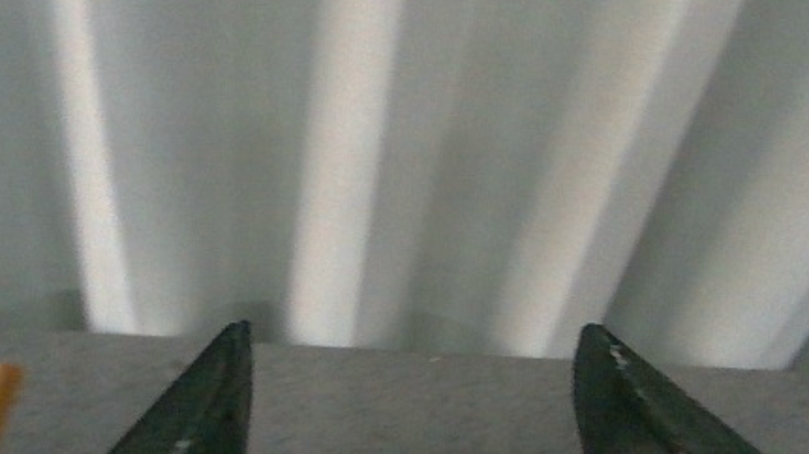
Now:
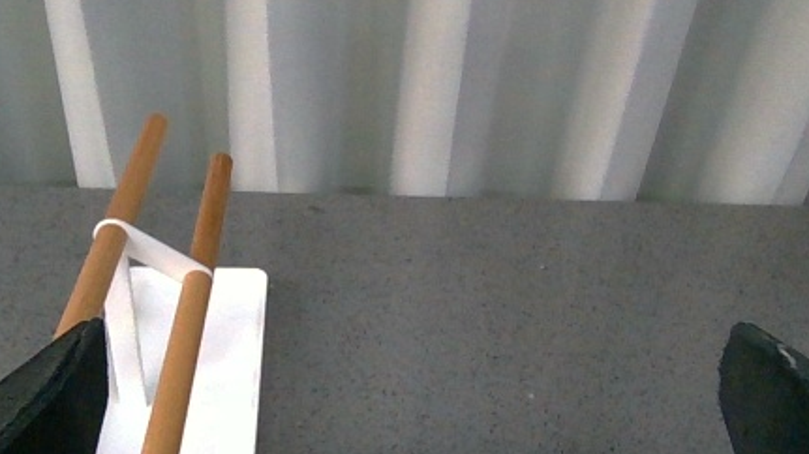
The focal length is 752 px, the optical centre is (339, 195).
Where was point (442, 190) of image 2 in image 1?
[348, 340]
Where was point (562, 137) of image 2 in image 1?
[501, 282]
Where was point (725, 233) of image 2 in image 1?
hidden
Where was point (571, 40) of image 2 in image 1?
[517, 173]
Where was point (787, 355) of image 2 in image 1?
on the gripper
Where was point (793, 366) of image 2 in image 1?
on the gripper
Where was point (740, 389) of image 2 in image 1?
on the gripper
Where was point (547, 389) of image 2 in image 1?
out of view
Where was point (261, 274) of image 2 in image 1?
out of view
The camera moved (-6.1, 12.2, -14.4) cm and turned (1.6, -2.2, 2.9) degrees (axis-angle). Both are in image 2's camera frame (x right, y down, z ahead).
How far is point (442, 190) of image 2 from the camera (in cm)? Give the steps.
Match in image 1: (348, 340)
Lens distortion: small
With the camera's turn undone = (348, 340) rotated by (-1.6, 2.2, -2.9) degrees = (385, 361)
Shift in y = 361 - 190 = 171 px
Pixels from centre = 361 - 195 = 166 px
Depth = (focal length × move down - pixels from centre × move ahead) / shift = (752 × 12.2 - 166 × (-14.4)) / 171 = (9174.4 - (-2390.4)) / 171 = 11564.8 / 171 = 67.6 cm
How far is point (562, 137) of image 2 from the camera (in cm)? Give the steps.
Match in image 1: (501, 282)
Lens distortion: small
With the camera's turn undone = (501, 282) rotated by (-1.6, 2.2, -2.9) degrees = (537, 295)
Shift in y = 295 - 137 = 158 px
Pixels from centre = 295 - 195 = 100 px
Depth = (focal length × move down - pixels from centre × move ahead) / shift = (752 × 12.2 - 100 × (-14.4)) / 158 = (9174.4 - (-1440)) / 158 = 10614.4 / 158 = 67.2 cm
